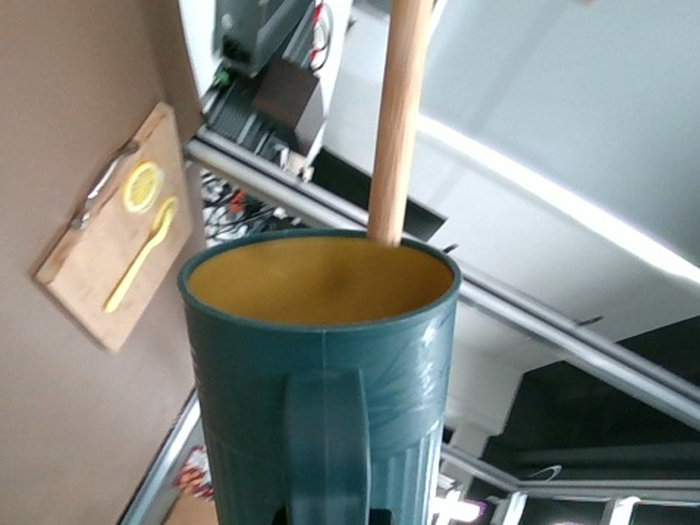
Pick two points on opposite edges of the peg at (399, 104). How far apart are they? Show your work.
Actual size ~ 1.2 cm
Edge pixels: (380, 103), (419, 107)
Apparent size = sqrt((419 - 380)**2 + (107 - 103)**2) = 39 px
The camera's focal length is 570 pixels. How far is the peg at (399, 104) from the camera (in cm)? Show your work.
Distance = focal length * actual size / apparent size = 570 * 1.2 / 39 = 17.5 cm
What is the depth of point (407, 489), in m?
0.16
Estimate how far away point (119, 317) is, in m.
0.80
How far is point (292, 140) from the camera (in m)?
0.88
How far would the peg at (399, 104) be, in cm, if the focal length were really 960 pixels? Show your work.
Distance = focal length * actual size / apparent size = 960 * 1.2 / 39 = 29.5 cm
